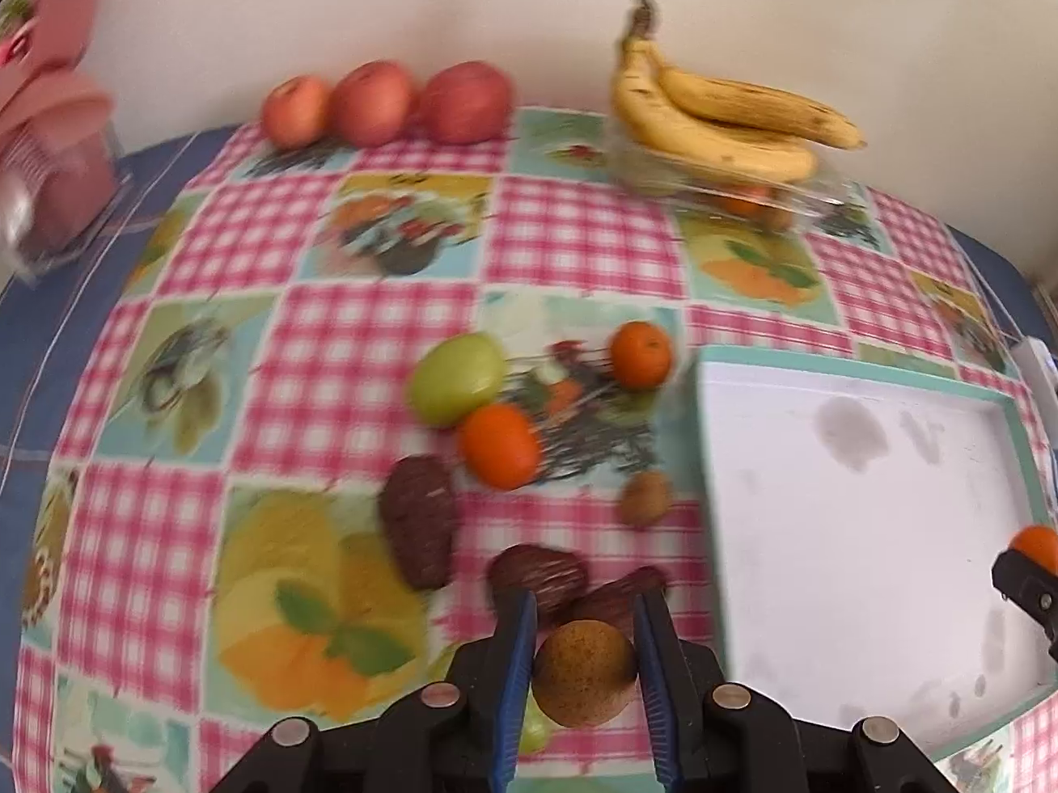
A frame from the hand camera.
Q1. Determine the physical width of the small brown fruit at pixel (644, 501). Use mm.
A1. That'd be about 24mm.

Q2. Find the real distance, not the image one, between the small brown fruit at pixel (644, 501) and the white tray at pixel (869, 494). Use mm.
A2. Close to 149mm.

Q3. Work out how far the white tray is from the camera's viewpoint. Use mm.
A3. Maybe 261mm.

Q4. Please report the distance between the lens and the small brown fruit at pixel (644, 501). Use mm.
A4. The small brown fruit at pixel (644, 501) sits about 221mm away.

